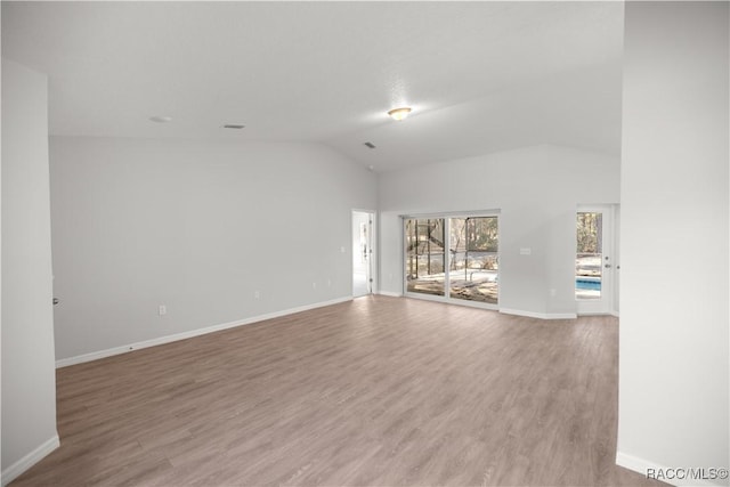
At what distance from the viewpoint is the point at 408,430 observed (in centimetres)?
248

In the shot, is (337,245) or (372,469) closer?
(372,469)

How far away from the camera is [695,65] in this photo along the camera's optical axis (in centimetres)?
186

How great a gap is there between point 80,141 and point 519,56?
4654 millimetres

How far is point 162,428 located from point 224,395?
58 cm

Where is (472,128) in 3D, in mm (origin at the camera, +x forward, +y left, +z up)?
(5160, -1631, 1744)

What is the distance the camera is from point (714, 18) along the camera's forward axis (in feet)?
5.95

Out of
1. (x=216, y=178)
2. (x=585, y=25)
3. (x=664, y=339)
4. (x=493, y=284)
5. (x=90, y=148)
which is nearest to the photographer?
(x=664, y=339)

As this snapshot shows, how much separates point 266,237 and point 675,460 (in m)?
5.30

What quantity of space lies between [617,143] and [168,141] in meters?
6.41

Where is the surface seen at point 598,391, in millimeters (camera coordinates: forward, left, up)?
(3076, -2104, -1338)

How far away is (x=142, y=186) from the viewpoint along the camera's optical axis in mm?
4340

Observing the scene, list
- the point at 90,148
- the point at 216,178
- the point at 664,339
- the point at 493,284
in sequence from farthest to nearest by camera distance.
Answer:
the point at 493,284 → the point at 216,178 → the point at 90,148 → the point at 664,339

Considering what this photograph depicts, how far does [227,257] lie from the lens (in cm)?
523

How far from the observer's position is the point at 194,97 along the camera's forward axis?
3137mm

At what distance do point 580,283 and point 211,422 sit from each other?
5.87 meters

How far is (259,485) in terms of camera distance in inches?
77.0

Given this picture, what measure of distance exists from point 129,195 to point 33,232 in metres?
2.26

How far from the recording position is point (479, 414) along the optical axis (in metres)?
2.70

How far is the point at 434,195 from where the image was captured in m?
7.04

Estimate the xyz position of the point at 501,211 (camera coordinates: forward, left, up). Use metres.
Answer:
(6.12, -2.45, 0.57)

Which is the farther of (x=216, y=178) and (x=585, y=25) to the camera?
(x=216, y=178)

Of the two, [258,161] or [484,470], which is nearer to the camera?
[484,470]
